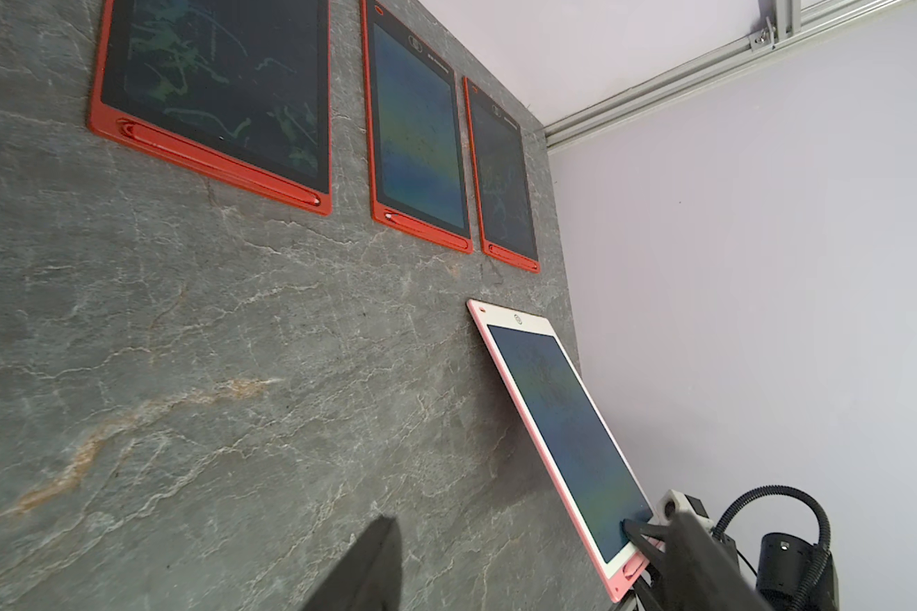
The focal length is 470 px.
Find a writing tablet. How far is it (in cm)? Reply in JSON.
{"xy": [496, 131], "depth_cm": 63.6}
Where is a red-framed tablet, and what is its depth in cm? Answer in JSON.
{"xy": [213, 70], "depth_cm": 29.7}
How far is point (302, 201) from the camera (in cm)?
33.3
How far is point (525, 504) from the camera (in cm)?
50.3
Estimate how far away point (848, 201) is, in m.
0.658
